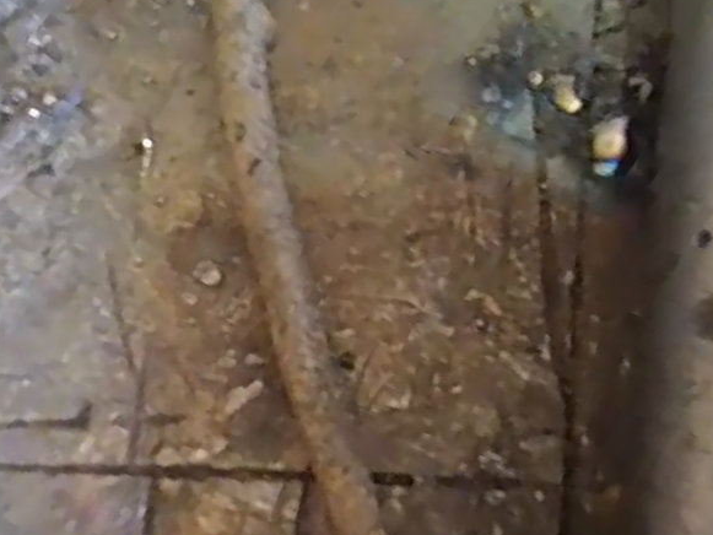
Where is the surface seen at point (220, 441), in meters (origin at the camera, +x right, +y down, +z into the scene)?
(-0.015, 0.020, 0.101)

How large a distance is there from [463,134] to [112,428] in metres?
0.055

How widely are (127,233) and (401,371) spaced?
0.037 meters

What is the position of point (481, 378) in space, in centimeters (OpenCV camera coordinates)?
(1.4, 1.3, 10.5)

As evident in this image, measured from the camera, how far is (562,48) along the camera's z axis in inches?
4.66

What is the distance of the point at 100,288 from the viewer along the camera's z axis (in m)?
0.107

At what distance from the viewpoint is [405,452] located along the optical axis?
0.333 feet

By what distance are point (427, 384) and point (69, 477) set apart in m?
0.041

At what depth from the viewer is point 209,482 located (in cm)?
10.0

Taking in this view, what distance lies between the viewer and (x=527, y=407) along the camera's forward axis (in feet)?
0.341

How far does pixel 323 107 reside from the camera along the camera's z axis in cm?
11.5

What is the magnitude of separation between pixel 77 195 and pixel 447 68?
0.161 feet

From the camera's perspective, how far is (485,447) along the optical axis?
4.02 inches

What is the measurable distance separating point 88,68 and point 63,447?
4.8cm

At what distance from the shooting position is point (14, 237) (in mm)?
108

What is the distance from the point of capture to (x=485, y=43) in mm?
119

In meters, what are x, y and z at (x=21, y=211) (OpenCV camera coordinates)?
(-0.041, -0.007, 0.109)

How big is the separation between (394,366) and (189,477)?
2.6cm
